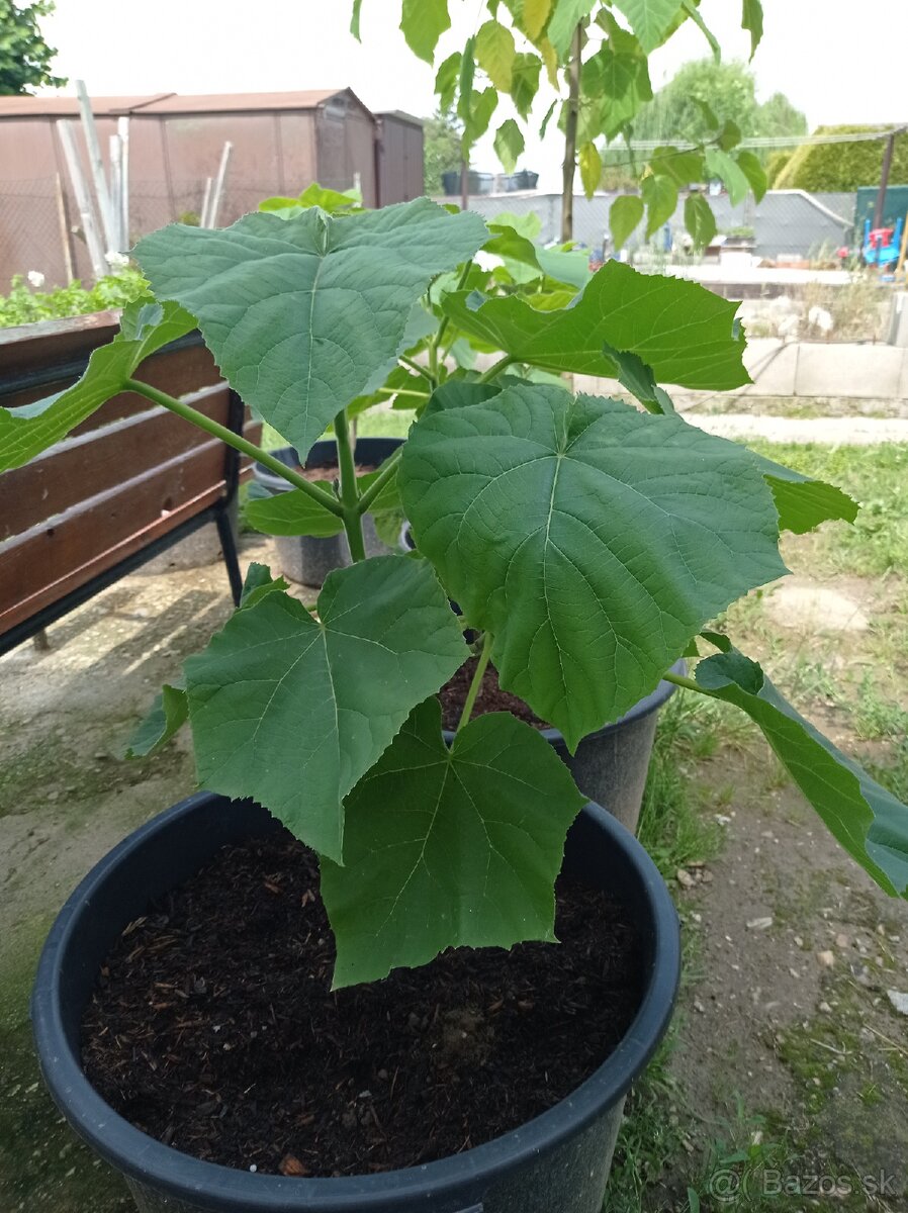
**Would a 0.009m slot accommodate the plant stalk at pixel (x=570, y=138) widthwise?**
No

